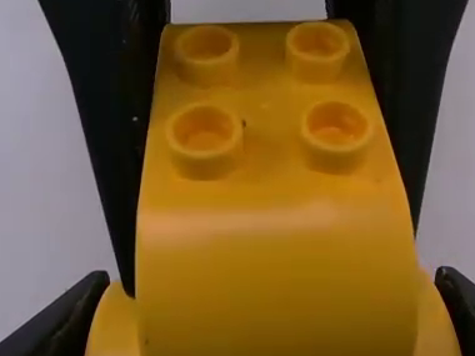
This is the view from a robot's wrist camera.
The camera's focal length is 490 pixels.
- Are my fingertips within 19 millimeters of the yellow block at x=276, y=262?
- No
